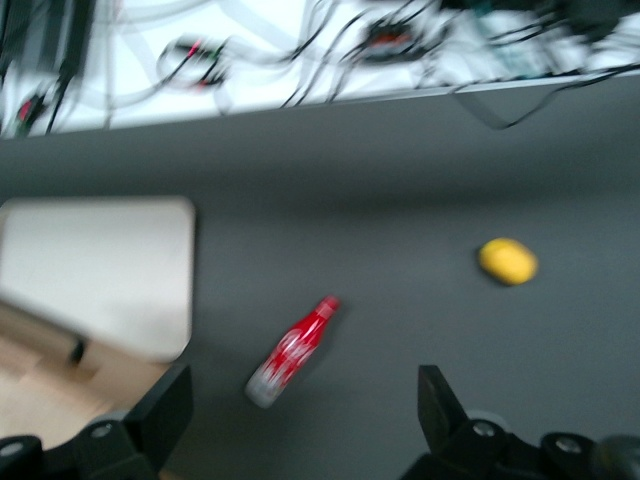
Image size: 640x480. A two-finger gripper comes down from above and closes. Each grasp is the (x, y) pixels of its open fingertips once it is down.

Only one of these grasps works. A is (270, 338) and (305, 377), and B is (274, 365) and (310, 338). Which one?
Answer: A

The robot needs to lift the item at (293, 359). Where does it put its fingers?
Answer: [[275, 338], [309, 366]]

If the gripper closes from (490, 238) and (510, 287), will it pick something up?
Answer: Yes

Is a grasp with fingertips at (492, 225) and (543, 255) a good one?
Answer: No

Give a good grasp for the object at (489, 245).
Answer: [[489, 280], [519, 245]]

